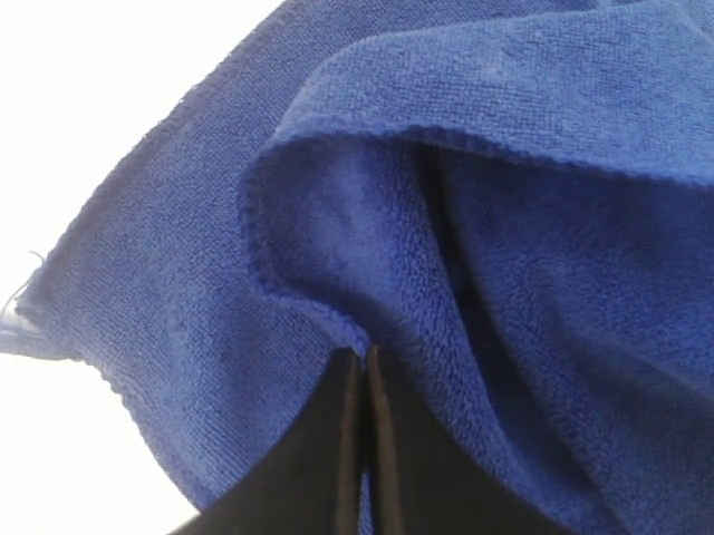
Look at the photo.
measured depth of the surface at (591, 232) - 13.6 centimetres.
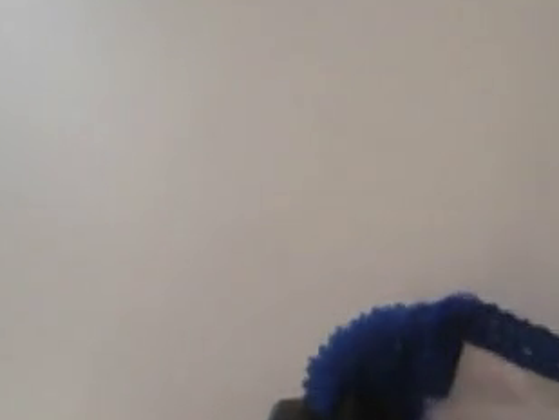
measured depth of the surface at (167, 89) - 17.7 centimetres.
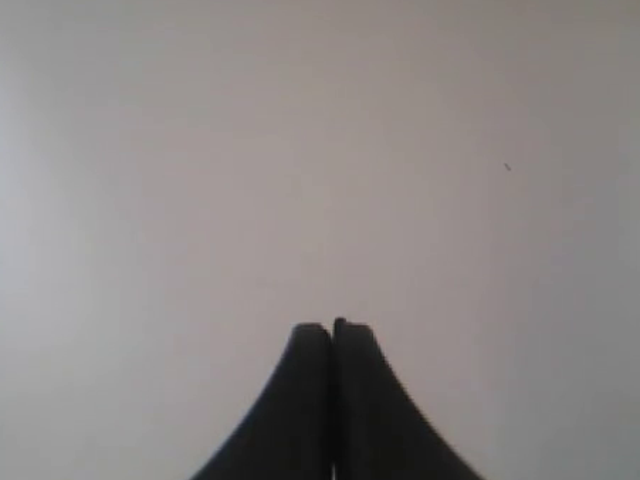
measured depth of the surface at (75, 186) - 40.1 centimetres.
